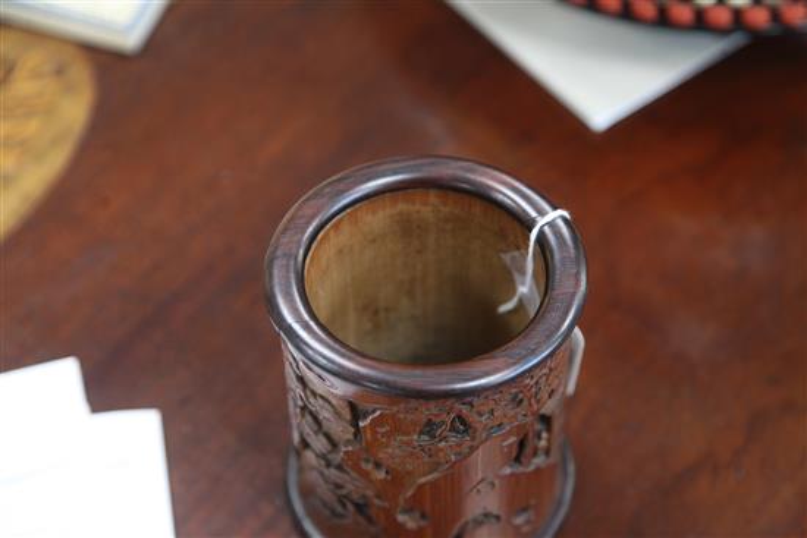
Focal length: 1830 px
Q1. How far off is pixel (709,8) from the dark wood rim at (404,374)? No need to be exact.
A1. 31 centimetres

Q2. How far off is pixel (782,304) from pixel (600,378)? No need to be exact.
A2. 9 centimetres

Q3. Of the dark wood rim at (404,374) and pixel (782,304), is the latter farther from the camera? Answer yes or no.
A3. Yes

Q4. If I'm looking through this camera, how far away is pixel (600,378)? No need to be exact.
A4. 79 centimetres

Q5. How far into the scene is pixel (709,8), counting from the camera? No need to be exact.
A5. 84 centimetres

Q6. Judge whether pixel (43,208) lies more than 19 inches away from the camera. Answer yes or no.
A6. Yes

